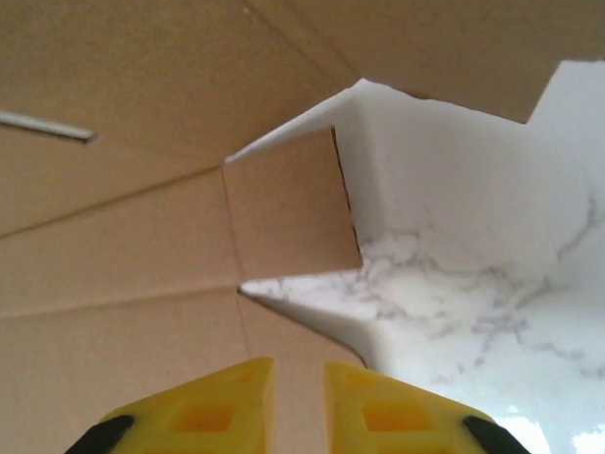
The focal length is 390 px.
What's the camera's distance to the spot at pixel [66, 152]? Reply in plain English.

Estimated at 10.2 cm.

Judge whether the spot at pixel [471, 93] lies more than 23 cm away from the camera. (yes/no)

no

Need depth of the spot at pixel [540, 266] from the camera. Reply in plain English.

It's 10.6 cm away.

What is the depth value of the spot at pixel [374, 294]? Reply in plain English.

Looks like 12.6 cm.

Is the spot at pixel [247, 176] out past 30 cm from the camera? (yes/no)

no

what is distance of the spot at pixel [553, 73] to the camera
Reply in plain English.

It's 10.1 cm away.

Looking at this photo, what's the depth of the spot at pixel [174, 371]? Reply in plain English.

16.6 cm from the camera.

